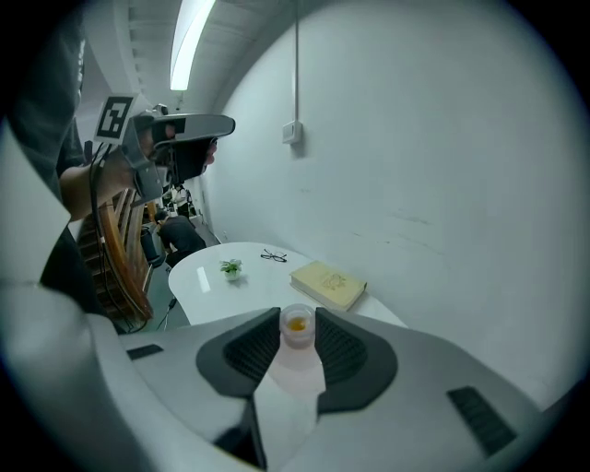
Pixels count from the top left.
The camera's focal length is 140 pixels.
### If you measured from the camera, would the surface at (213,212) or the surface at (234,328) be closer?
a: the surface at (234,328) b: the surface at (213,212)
a

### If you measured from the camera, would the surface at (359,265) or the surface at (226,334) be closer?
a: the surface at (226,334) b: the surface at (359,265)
a

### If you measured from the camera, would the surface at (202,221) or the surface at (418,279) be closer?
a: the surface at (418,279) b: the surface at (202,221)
a

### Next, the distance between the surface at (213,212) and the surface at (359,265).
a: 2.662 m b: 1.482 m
a

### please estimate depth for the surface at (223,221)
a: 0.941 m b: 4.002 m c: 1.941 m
c

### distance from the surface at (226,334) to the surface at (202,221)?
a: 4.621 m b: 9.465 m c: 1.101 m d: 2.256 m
a

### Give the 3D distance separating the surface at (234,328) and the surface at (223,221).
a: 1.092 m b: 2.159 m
b

